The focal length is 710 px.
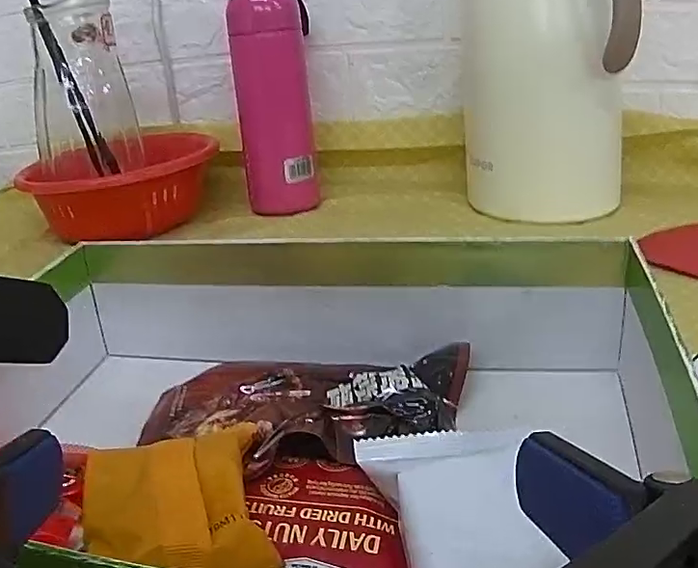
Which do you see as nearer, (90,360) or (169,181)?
(90,360)

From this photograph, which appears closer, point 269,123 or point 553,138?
point 553,138

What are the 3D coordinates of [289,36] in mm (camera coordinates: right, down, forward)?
(-47, -206, 573)

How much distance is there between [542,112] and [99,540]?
1.431 feet

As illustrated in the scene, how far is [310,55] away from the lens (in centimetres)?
65.4

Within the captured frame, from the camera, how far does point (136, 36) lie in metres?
0.672

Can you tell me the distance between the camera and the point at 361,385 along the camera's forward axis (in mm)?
301

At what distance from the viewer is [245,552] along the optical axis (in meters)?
0.201

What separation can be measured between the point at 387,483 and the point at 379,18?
0.497 meters

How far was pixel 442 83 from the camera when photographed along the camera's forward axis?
0.642m

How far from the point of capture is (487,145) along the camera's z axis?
0.557 m

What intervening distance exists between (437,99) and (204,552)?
531mm

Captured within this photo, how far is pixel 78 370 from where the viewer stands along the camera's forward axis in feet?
1.186

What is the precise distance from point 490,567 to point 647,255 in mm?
344

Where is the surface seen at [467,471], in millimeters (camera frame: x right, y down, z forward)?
(39, 60, 226)

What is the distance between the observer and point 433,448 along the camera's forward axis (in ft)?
0.818

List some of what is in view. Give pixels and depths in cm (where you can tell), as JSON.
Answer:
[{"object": "glass carafe", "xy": [84, 70]}, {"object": "orange colander", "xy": [118, 186], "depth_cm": 54.4}, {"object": "pink flask", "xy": [274, 99], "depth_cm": 58.7}, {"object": "cream carafe", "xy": [544, 56], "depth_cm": 50.3}, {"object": "box", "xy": [664, 337], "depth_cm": 23.8}]

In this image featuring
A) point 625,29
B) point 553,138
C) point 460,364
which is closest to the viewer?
point 460,364
